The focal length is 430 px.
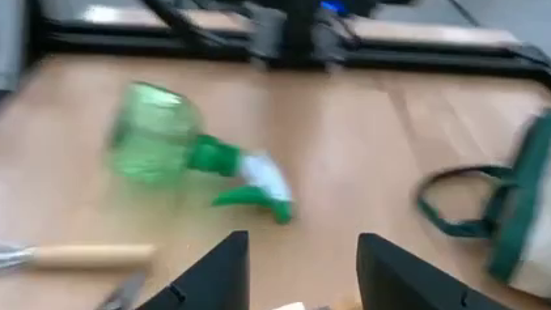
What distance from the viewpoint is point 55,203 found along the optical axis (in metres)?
0.38

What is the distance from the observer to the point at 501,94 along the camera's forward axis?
23.27 inches

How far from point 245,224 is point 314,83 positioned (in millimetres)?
276

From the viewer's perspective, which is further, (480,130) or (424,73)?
(424,73)

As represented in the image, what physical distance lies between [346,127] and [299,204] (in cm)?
14.7

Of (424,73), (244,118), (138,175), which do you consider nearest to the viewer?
(138,175)

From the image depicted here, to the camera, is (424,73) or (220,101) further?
(424,73)

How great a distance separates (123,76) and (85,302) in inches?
13.64

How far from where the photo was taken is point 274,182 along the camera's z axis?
0.39 meters

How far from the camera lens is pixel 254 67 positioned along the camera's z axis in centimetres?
60.9

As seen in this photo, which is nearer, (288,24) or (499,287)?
(499,287)

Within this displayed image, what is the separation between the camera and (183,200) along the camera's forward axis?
38.8 cm

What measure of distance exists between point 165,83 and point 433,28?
0.49 m

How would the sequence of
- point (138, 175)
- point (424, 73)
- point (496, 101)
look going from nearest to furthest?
1. point (138, 175)
2. point (496, 101)
3. point (424, 73)

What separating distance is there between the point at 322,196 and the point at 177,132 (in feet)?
0.48

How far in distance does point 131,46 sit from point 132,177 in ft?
0.96

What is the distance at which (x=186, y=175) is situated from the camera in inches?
16.33

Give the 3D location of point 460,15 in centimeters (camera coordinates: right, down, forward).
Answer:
(146.1, -110.6, 344.4)

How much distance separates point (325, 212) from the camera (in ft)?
1.27

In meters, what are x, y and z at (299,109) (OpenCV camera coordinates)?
(0.029, -0.056, 0.527)

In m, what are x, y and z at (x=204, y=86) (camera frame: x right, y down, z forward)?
(-0.092, -0.088, 0.557)

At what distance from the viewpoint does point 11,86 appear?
52.8 centimetres

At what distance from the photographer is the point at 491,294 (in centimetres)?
32.7
